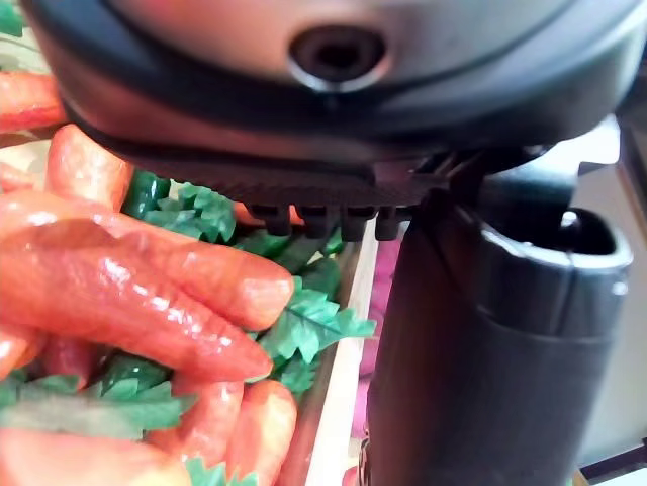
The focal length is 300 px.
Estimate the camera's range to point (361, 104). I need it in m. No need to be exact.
Approximately 0.04 meters.
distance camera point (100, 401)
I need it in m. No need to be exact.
Somewhere near 0.09 meters.
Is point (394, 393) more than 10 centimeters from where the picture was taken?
no
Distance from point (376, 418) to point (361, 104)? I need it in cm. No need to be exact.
It's about 8 centimeters.
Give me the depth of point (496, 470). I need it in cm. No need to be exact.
Point (496, 470) sits about 6 centimeters away.
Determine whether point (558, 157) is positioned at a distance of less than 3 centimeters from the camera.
no
